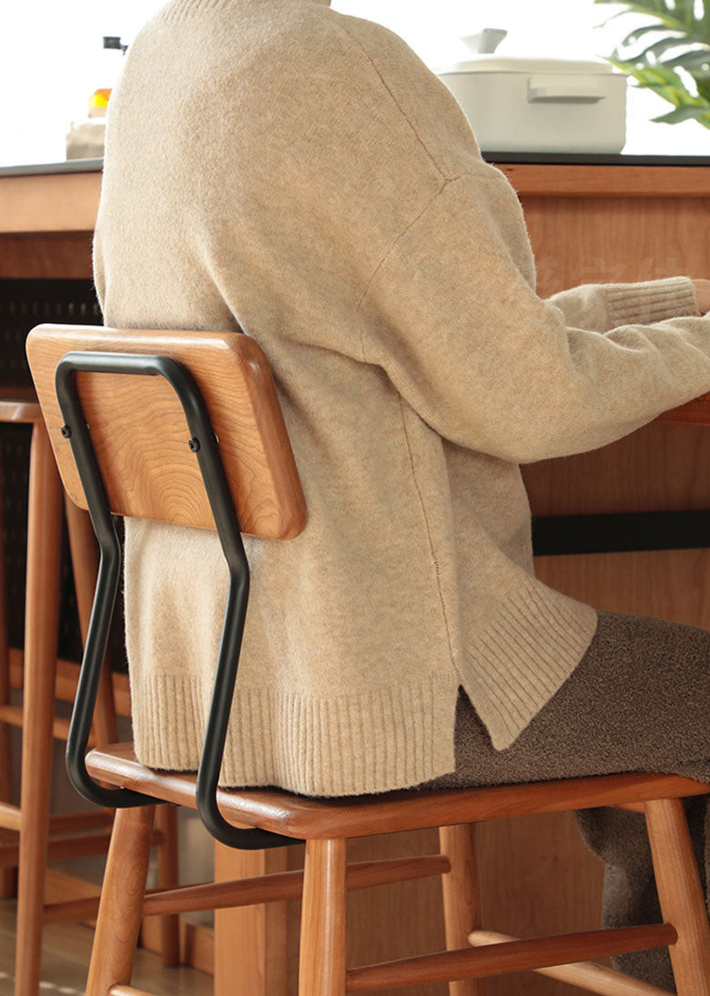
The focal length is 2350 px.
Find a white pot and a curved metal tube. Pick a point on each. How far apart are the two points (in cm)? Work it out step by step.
White pot: at (541, 103), depth: about 285.9 cm
Curved metal tube: at (111, 587), depth: about 233.9 cm
Offset in the image plane: about 73.8 cm
Depth offset = 285.9 - 233.9 = 52.0 cm
Straight-line distance = sqrt(offset in the image plane^2 + depth offset^2) = sqrt(73.8^2 + 52.0^2) = 90.3 cm
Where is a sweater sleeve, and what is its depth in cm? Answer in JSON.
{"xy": [627, 303], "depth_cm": 240.5}
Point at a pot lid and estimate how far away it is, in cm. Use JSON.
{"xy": [529, 65], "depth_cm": 286.1}
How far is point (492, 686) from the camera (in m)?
2.234
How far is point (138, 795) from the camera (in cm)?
240.8
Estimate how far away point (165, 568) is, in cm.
232.1
